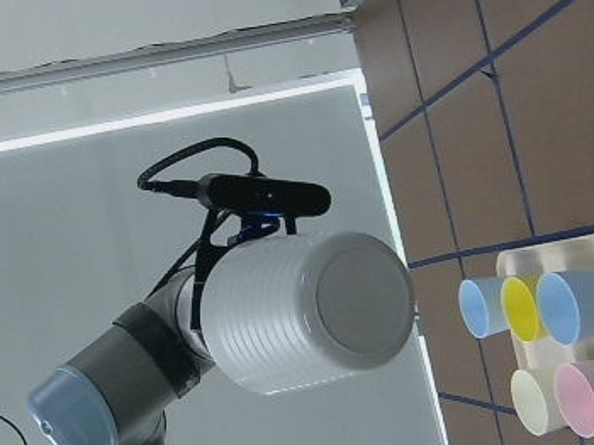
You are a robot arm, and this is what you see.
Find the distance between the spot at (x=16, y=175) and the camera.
Approximately 7.9 ft
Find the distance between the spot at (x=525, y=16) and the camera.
Approximately 3.1 ft
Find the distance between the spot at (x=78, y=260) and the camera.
Approximately 7.9 ft
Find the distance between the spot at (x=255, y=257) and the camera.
Approximately 1.6 ft
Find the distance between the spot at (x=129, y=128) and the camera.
Approximately 8.1 ft
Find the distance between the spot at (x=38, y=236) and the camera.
Approximately 7.8 ft
